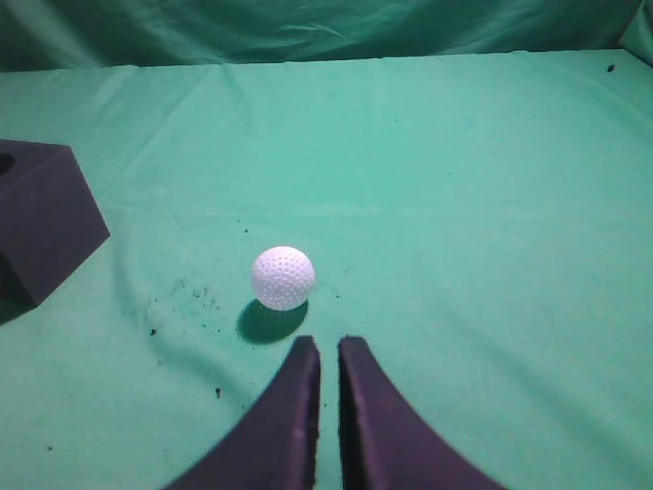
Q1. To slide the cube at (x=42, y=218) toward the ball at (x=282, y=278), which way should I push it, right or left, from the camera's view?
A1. right

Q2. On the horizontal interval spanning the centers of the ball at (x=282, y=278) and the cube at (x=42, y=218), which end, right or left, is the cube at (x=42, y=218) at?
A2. left

